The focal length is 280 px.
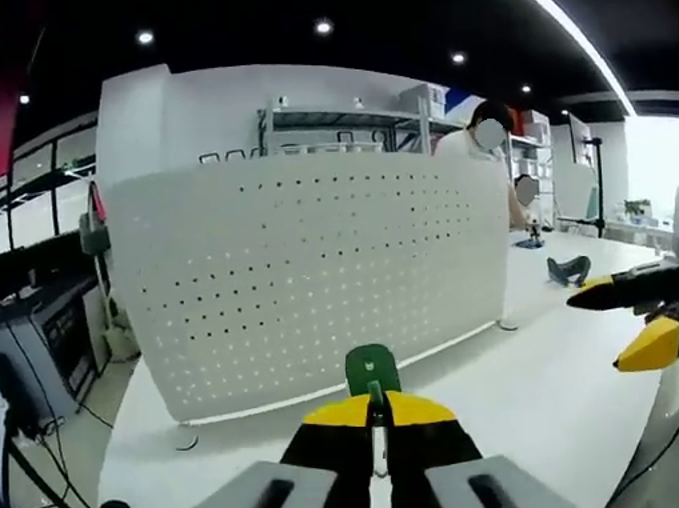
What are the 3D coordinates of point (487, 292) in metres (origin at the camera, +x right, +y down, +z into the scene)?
(0.319, 0.083, 0.547)

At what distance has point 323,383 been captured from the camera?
1.403ft

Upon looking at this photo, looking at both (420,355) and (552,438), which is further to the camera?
(420,355)

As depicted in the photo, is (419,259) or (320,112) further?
(320,112)

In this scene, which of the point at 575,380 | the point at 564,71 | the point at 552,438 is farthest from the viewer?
the point at 564,71

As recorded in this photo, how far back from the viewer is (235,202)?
1.107 ft

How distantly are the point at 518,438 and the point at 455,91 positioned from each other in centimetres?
428.0

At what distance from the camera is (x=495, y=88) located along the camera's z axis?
3.50 metres

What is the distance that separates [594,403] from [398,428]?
447 mm

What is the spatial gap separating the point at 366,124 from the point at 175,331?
9.661 feet

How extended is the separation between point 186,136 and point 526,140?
176.77 inches

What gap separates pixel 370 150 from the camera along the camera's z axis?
2.35 m

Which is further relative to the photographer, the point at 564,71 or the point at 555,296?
the point at 564,71

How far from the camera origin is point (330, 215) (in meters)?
0.39

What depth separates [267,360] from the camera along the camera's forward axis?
1.269ft

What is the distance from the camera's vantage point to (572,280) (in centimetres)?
72.0

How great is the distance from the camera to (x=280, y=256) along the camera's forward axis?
372 mm

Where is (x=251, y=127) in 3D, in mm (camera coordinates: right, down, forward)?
(-896, -1243, 2501)

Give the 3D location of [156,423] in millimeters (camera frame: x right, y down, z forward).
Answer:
(-324, 280, 341)

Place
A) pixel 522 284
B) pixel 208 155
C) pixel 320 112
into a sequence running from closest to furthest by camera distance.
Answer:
pixel 522 284
pixel 320 112
pixel 208 155

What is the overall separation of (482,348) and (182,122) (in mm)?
2924

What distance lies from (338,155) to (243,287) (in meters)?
0.22

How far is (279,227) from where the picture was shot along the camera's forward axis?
0.36 m
